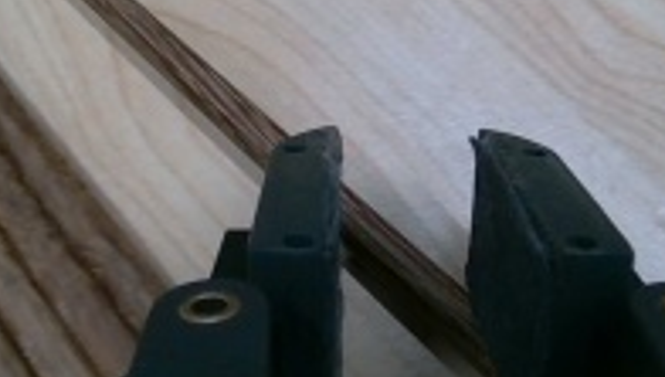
Query: Can you tell me whether point (412, 310) or point (588, 324) is closer to the camera?
a. point (588, 324)
b. point (412, 310)
Result: a
Query: Can you tell me whether point (402, 375) or point (537, 344) is closer to the camera?
a. point (402, 375)
b. point (537, 344)
Result: b
Query: Can you tell me whether point (293, 358) or point (242, 154) is closer to the camera?
a. point (293, 358)
b. point (242, 154)
Result: a
Query: Give the 3D distance separating point (517, 242) and point (412, 310).
a. 1.3 inches
b. 2.4 inches
Result: a
Query: What's the z-distance of point (517, 242) from the camera?
a. 0.4 inches
b. 3.1 inches
c. 1.6 inches
d. 0.8 inches
Result: b
